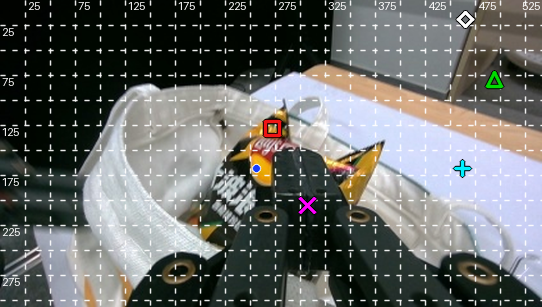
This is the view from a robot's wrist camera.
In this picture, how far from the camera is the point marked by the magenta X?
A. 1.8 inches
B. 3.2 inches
B

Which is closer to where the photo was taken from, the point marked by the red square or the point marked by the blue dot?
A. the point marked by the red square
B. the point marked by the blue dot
B

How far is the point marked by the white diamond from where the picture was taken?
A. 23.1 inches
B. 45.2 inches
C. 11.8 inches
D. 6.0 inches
B

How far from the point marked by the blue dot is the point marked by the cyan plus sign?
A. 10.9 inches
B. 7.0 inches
A

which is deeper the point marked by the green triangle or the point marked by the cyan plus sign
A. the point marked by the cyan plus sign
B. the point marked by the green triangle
B

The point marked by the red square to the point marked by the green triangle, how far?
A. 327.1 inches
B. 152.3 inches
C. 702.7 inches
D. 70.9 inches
D

